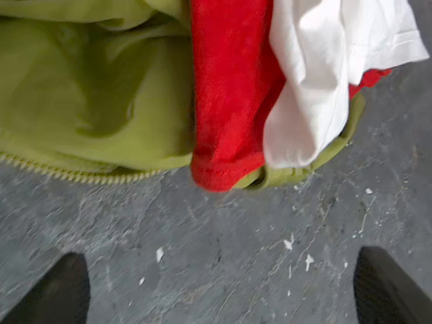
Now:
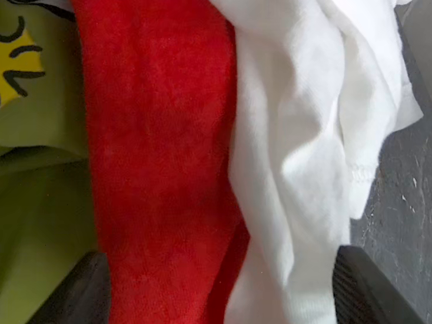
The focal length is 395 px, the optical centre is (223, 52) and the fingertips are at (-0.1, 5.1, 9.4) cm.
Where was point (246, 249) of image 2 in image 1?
[281, 90]
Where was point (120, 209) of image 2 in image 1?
[206, 40]
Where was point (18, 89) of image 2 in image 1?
out of view
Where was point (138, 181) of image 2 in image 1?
[217, 27]
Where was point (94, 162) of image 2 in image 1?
[193, 15]
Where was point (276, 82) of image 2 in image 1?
out of view
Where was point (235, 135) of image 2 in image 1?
[273, 7]
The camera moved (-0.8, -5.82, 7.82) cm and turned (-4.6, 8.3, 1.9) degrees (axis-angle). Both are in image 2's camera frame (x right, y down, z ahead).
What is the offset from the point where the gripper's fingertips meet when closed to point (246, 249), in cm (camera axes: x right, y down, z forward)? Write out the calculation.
In image 1: (281, 90)
Lens distortion: small
Corrected for the turn = (281, 90) rotated by (4.6, -8.3, -1.9) degrees = (224, 57)
Disparity in y = 57 - 249 = -192 px
Pixels from centre = 57 - 52 = 5 px
Depth = (focal length × move down - pixels from centre × move ahead) / disparity = (395 × (-5.82) - 5 × 7.82) / (-192) = (-2298.9 - 39.1) / (-192) = -2338 / (-192) = 12.2 cm
Right of the camera ≈ 0.7 cm
Down from the camera ≈ 5.7 cm
Offset = (right, down, depth) - fingertips = (0.7, 5.7, 12.2) - (-0.1, 5.1, 9.4) = (0.8, 0.6, 2.8) cm
Is that point where the fingertips would close? no
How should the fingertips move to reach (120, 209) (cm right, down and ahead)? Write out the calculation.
In image 1: (206, 40)
Lens distortion: small
Corrected for the turn = (206, 40) rotated by (4.6, -8.3, -1.9) degrees = (147, 9)
Disparity in y = 9 - 209 = -200 px
Pixels from centre = 9 - 52 = -43 px
Depth = (focal length × move down - pixels from centre × move ahead) / disparity = (395 × (-5.82) - (-43) × 7.82) / (-200) = (-2298.9 - (-336.26)) / (-200) = -1962.64 / (-200) = 9.8 cm
Right of the camera ≈ -2.6 cm
Down from the camera ≈ 3.6 cm
Offset = (right, down, depth) - fingertips = (-2.6, 3.6, 9.8) - (-0.1, 5.1, 9.4) = (-2.5, -1.5, 0.4) cm
Is that point where the fingertips would close? maybe
